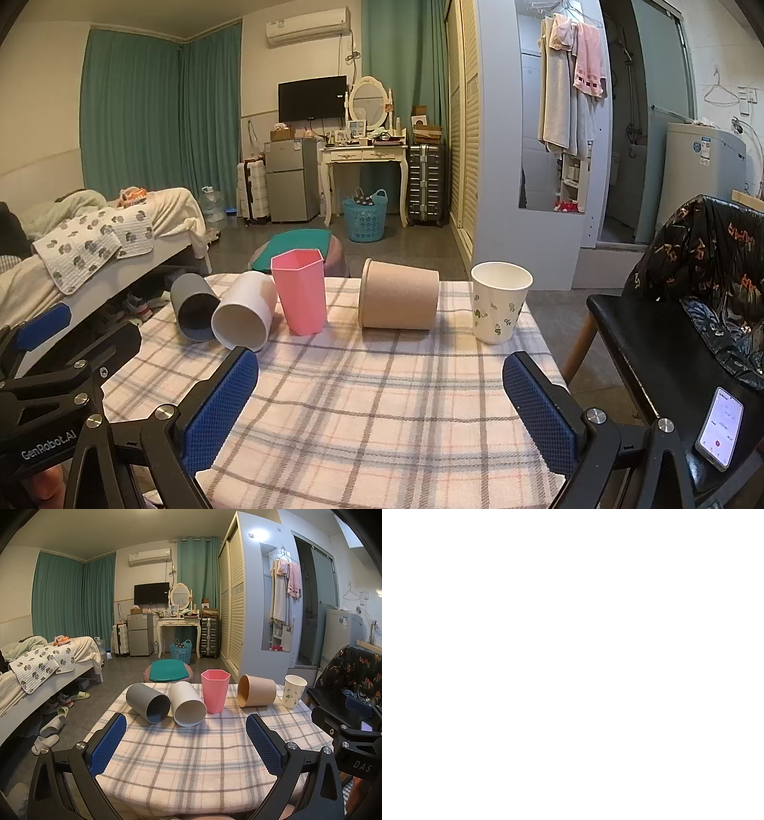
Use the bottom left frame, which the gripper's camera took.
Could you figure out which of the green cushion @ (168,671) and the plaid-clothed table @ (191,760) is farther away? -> The green cushion.
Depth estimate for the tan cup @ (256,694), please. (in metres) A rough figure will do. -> About 0.33 metres.
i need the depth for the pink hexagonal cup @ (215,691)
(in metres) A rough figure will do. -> About 0.33 metres.
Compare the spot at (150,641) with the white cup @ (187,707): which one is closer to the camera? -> The white cup @ (187,707).
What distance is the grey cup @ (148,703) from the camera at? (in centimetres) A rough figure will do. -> About 29 centimetres.
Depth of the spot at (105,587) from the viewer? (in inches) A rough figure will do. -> About 103 inches.
